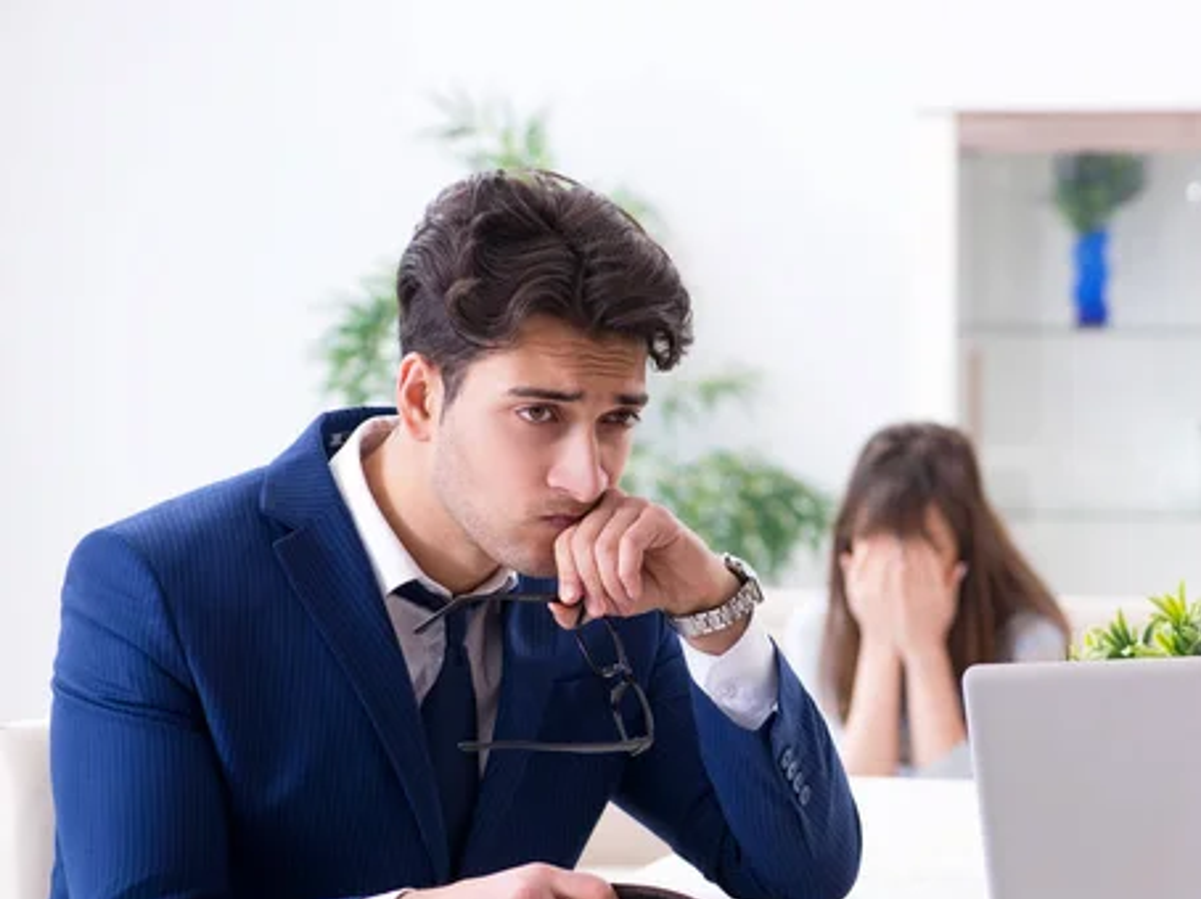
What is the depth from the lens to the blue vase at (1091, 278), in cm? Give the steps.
Edges: (1090, 229), (1090, 328)
Physical span parallel to the image plane ≈ 17.9 cm
Span in the image = 328 − 229 = 99 px
Focal length ≈ 4030 px
Distance = focal length × physical span / span in the image = 4030 × 17.9 / 99 = 728.7 cm
